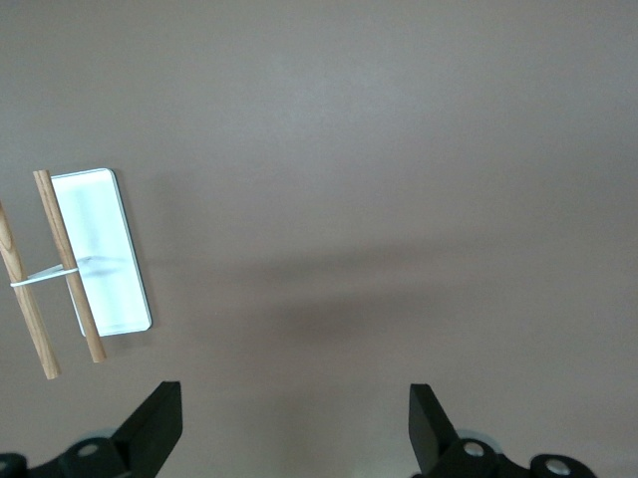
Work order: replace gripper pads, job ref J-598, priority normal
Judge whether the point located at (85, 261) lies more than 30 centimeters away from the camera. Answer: yep
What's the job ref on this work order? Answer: J-598
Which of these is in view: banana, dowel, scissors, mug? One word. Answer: Dowel
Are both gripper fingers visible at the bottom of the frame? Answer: Yes, both are visible.
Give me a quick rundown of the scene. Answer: A plain grey-brown surface fills most of the view, with soft shadows across it. On the left there's an object made of two wooden rods joined by a thin pale strip, beside a pale rounded rectangular panel. Two black gripper fingers come in from the bottom edge.
